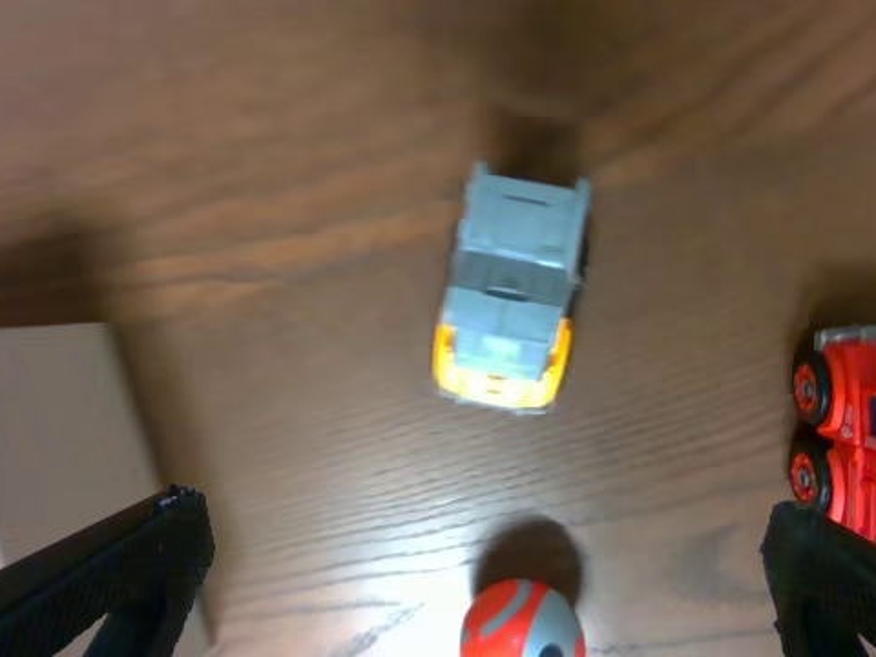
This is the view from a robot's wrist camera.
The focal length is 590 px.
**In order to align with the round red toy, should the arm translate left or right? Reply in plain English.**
Right, that's it.

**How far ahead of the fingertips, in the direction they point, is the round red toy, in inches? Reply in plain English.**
Estimated 4.3 in.

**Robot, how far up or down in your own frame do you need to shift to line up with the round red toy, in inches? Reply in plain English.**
Target offset 6.0 in down.

